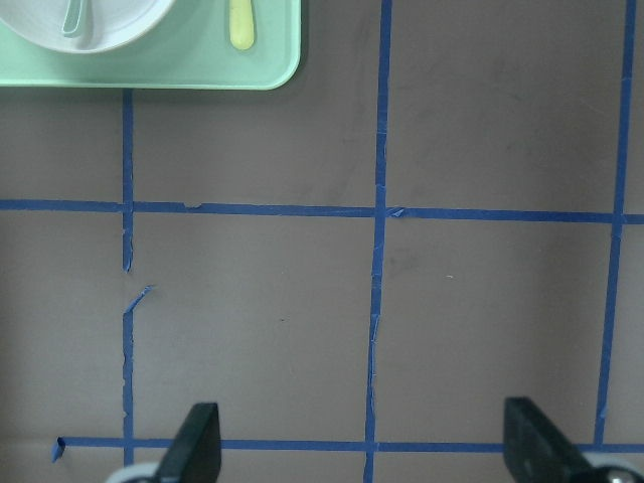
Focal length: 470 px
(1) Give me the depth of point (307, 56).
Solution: about 17.5 in
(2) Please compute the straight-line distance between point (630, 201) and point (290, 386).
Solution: about 15.3 in
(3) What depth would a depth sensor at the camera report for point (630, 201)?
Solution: about 18.4 in
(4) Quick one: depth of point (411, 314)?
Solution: about 18.6 in
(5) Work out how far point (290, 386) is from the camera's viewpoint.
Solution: about 18.7 in
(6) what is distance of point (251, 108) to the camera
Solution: about 17.6 in
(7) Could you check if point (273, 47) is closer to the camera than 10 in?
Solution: no
